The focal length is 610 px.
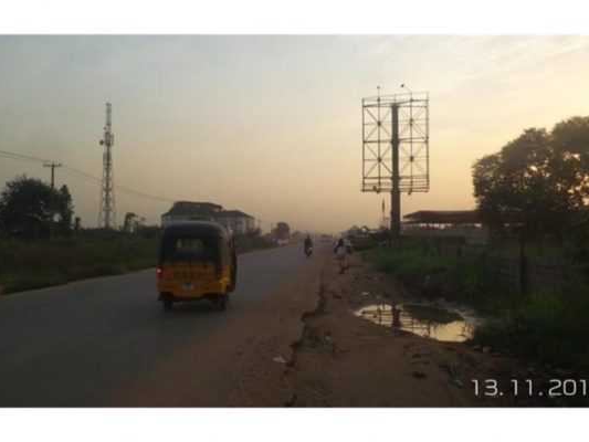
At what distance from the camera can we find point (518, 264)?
1695 centimetres

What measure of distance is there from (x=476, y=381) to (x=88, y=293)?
15.1m

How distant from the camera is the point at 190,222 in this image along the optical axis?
1541 cm

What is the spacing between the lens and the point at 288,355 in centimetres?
969

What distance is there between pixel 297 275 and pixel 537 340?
20108 mm

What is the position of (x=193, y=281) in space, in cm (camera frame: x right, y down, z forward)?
(-244, 146, 1478)

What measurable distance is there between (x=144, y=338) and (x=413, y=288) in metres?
14.1

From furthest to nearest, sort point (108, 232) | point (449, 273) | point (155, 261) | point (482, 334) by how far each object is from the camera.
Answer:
point (108, 232), point (155, 261), point (449, 273), point (482, 334)

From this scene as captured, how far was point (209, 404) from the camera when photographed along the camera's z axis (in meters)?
6.56

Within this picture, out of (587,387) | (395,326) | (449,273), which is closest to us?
(587,387)

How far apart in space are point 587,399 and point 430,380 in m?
1.92

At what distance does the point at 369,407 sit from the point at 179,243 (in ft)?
30.3

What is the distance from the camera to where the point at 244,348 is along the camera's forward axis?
10107 mm

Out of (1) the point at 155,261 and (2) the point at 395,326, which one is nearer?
(2) the point at 395,326

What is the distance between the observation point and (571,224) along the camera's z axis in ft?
34.5

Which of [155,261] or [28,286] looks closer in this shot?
[28,286]

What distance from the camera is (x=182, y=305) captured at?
54.2 ft

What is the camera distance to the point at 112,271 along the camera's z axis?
31443mm

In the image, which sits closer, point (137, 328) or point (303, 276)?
point (137, 328)

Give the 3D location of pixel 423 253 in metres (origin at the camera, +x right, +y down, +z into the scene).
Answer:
(6.64, 1.68, 31.28)

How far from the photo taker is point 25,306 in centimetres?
1628

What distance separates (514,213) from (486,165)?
9322 millimetres

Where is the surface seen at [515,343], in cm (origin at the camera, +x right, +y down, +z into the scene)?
(372, 205, 1024)
